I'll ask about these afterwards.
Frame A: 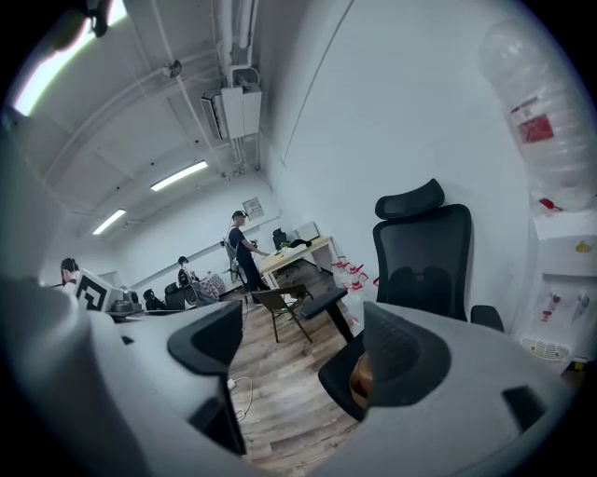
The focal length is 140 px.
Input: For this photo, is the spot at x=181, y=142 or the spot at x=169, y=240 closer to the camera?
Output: the spot at x=181, y=142
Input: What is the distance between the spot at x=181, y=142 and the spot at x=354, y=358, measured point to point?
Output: 11.7 feet
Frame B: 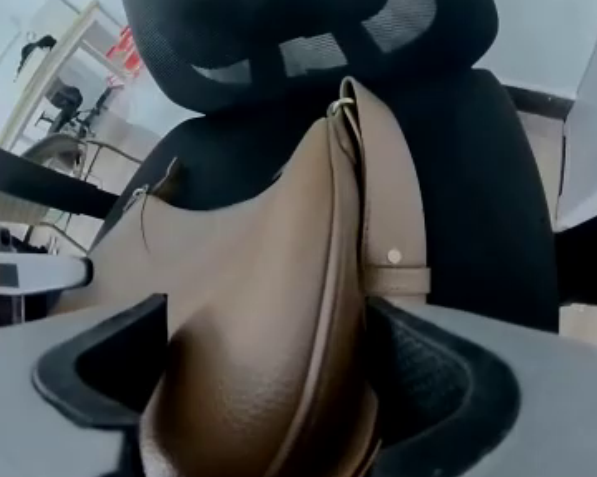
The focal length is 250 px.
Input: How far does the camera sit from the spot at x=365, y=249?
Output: 0.3 feet
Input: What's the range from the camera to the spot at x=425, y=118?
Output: 0.6 feet
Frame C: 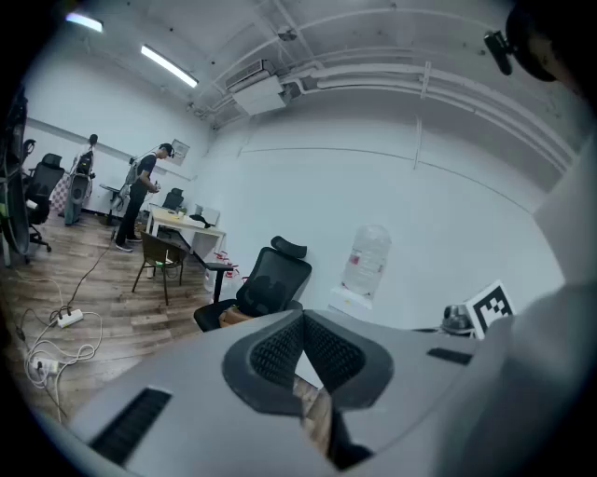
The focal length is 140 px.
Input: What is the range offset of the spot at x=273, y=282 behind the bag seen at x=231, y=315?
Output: 1.6 feet
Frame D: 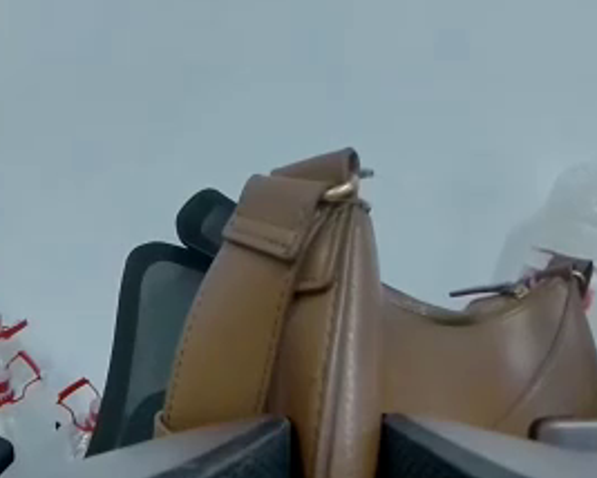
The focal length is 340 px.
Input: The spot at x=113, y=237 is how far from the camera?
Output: 2.8 feet
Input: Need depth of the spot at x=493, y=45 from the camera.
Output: 2.2 feet
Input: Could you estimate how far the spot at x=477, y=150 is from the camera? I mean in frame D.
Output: 2.3 feet
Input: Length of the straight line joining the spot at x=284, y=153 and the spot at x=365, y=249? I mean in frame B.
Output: 0.6 feet
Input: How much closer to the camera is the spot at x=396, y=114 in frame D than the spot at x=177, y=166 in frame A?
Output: 5.0 feet
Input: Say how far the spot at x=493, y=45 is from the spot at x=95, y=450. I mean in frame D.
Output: 3.9 feet
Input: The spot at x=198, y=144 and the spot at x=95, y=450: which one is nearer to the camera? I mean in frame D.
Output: the spot at x=95, y=450
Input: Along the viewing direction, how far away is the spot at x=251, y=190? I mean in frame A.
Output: 12.0 feet
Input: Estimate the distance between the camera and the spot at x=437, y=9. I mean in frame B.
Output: 0.5 feet
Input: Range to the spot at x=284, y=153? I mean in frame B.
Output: 0.8 feet
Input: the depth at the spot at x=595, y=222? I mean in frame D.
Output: 1.6 feet
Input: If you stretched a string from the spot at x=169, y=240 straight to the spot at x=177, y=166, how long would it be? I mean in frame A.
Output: 6.3 feet
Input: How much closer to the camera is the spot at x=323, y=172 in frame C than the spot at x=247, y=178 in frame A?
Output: 7.4 feet
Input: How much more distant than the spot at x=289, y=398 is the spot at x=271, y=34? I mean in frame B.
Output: 0.5 feet
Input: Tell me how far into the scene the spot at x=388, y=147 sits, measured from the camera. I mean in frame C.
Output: 3.6 feet
